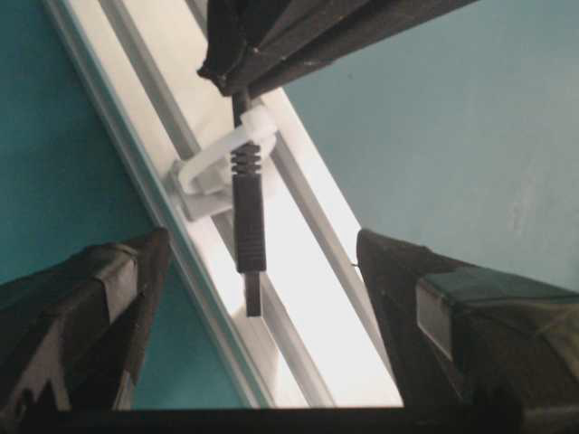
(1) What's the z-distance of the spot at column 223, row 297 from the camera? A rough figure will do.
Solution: 18 centimetres
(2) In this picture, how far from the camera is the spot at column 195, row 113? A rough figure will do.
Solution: 19 centimetres
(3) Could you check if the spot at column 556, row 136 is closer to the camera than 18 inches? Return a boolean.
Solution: true
